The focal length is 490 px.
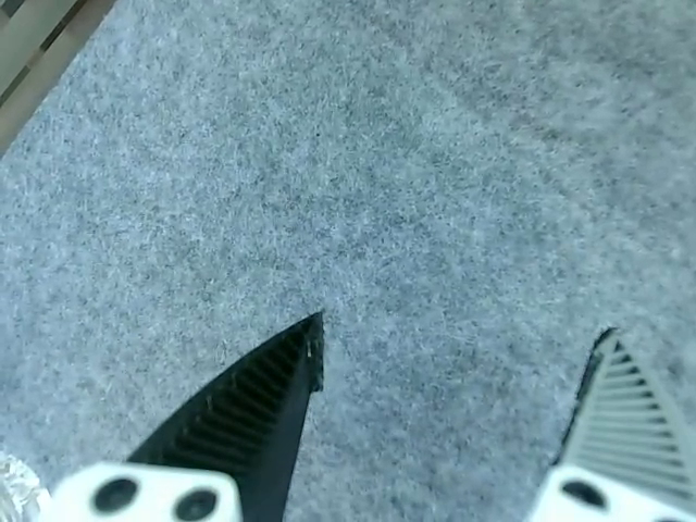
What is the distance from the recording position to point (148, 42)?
183 millimetres

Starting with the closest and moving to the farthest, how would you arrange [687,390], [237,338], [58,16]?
[687,390]
[237,338]
[58,16]

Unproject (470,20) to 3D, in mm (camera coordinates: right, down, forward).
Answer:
(39, -76, 155)

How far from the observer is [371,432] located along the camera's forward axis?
0.495ft

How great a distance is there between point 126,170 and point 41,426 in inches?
3.87

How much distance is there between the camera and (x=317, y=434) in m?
0.155

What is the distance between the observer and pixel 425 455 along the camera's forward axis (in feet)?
0.480

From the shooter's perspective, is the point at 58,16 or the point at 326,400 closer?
the point at 326,400

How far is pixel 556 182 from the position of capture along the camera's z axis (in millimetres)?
145

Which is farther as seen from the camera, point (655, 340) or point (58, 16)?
point (58, 16)

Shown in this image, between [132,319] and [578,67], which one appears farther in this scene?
[132,319]

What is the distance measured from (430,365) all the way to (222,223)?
8.4 cm

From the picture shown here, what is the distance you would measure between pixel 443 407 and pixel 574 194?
0.073m

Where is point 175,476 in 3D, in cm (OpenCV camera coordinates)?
(-2.6, 3.3, 7.5)

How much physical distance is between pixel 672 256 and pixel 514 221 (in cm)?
4.2

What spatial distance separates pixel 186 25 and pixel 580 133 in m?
0.140

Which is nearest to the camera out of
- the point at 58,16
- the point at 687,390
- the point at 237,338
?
the point at 687,390

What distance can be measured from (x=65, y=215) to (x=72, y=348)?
49 millimetres

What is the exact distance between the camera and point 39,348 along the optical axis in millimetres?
183

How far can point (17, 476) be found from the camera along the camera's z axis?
0.174 m

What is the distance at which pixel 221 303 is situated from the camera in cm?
16.7

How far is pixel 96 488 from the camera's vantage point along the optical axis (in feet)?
0.236

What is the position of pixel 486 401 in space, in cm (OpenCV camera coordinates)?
(4.1, 4.1, 14.3)
